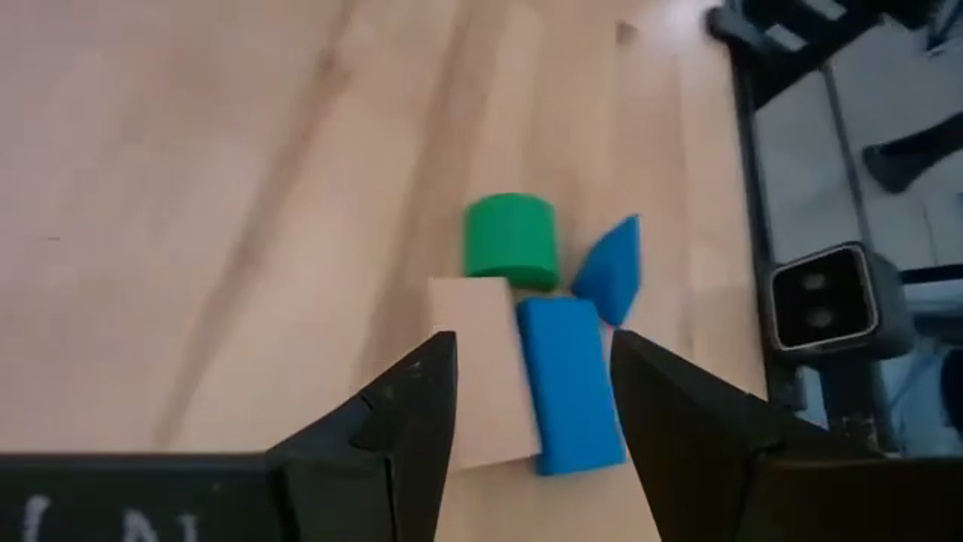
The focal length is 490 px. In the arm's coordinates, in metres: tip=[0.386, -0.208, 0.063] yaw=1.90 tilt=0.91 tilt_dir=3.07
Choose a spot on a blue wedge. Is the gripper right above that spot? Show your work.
Blue wedge: pixel (613, 268)
Where the gripper would land: (431, 411)
Offset right in the picture ≈ 0.064 m
Offset up in the picture ≈ 0.055 m
Picture right, in the arm's axes = (cos(yaw), sin(yaw)) = (cos(1.90), sin(1.90)) = (-0.323, 0.946)
Picture up, in the arm's axes = (-sin(yaw), cos(yaw)) = (-0.946, -0.323)
Move = offset right × picture right + offset up × picture up = 0.064 × (-0.323, 0.946) + 0.055 × (-0.946, -0.323) = (-0.073, 0.043) m
Goal = tip + move = (0.386, -0.208) + (-0.073, 0.043) = (0.313, -0.165) m
Length of the move = √((-0.073)² + 0.043²) = 0.085 m
Lined up (within 0.02 m)? 0.085 ≥ 0.02, so no
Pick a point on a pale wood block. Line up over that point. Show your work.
Pale wood block: pixel (482, 369)
Where the gripper would land: (431, 411)
Offset right in the picture ≈ 0.011 m
Offset up in the picture ≈ 0.012 m
Picture right, in the arm's axes = (cos(yaw), sin(yaw)) = (cos(1.90), sin(1.90)) = (-0.323, 0.946)
Picture up, in the arm's axes = (-sin(yaw), cos(yaw)) = (-0.946, -0.323)
Move = offset right × picture right + offset up × picture up = 0.011 × (-0.323, 0.946) + 0.012 × (-0.946, -0.323) = (-0.015, 0.007) m
Goal = tip + move = (0.386, -0.208) + (-0.015, 0.007) = (0.371, -0.201) m
Length of the move = √((-0.015)² + 0.007²) = 0.017 m
Lined up already (within 0.02 m)? 0.017 < 0.02, so yes
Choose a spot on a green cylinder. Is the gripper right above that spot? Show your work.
Green cylinder: pixel (512, 238)
Where the gripper would land: (431, 411)
Offset right in the picture ≈ 0.020 m
Offset up in the picture ≈ 0.060 m
Picture right, in the arm's axes = (cos(yaw), sin(yaw)) = (cos(1.90), sin(1.90)) = (-0.323, 0.946)
Picture up, in the arm's axes = (-sin(yaw), cos(yaw)) = (-0.946, -0.323)
Move = offset right × picture right + offset up × picture up = 0.020 × (-0.323, 0.946) + 0.060 × (-0.946, -0.323) = (-0.063, 0.000) m
Goal = tip + move = (0.386, -0.208) + (-0.063, 0.000) = (0.323, -0.208) m
Length of the move = √((-0.063)² + 0.000²) = 0.063 m
Lined up (within 0.02 m)? 0.063 ≥ 0.02, so no
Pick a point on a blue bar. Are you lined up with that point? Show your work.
Blue bar: pixel (569, 384)
Where the gripper would land: (431, 411)
Offset right in the picture ≈ 0.043 m
Offset up in the picture ≈ 0.009 m
Picture right, in the arm's axes = (cos(yaw), sin(yaw)) = (cos(1.90), sin(1.90)) = (-0.323, 0.946)
Picture up, in the arm's axes = (-sin(yaw), cos(yaw)) = (-0.946, -0.323)
Move = offset right × picture right + offset up × picture up = 0.043 × (-0.323, 0.946) + 0.009 × (-0.946, -0.323) = (-0.022, 0.038) m
Goal = tip + move = (0.386, -0.208) + (-0.022, 0.038) = (0.364, -0.170) m
Length of the move = √((-0.022)² + 0.038²) = 0.044 m
Lined up (within 0.02 m)? 0.044 ≥ 0.02, so no
